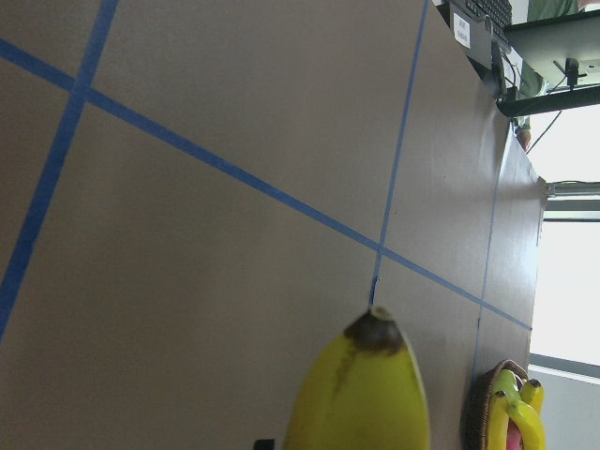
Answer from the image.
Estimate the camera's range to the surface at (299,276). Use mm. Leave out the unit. 450
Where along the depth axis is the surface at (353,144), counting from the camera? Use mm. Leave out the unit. 518
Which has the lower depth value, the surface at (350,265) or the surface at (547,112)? surface at (350,265)
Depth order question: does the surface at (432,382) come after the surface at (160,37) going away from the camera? yes
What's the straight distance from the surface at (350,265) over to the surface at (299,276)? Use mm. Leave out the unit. 91
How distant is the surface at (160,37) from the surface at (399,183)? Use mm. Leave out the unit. 376
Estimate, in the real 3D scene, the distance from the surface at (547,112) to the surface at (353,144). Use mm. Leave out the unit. 736
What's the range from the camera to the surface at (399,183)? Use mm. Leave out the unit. 602
